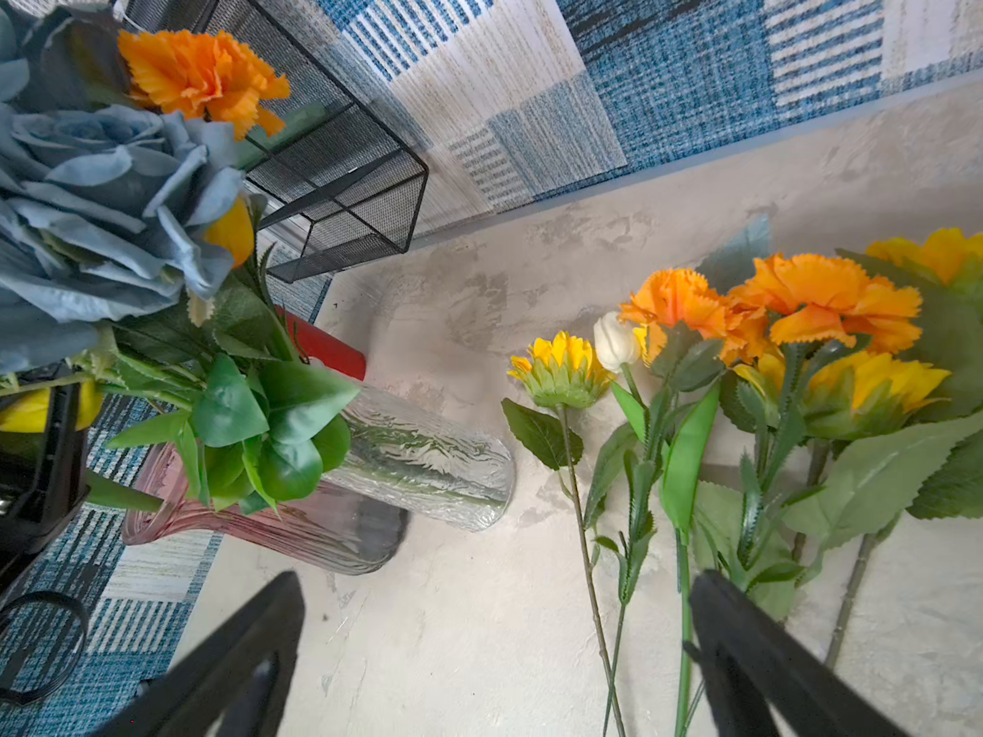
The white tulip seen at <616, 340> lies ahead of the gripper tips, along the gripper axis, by 0.230 m.
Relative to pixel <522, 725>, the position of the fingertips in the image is higher.
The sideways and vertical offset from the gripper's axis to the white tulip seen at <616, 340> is 0.089 m to the right and 0.038 m down.
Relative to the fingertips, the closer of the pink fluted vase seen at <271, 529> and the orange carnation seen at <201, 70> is the orange carnation.
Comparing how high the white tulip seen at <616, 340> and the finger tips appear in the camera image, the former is higher.
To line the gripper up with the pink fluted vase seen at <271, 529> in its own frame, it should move 0.196 m to the left and 0.188 m down.
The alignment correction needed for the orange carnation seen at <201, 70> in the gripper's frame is 0.141 m to the left and 0.116 m up.
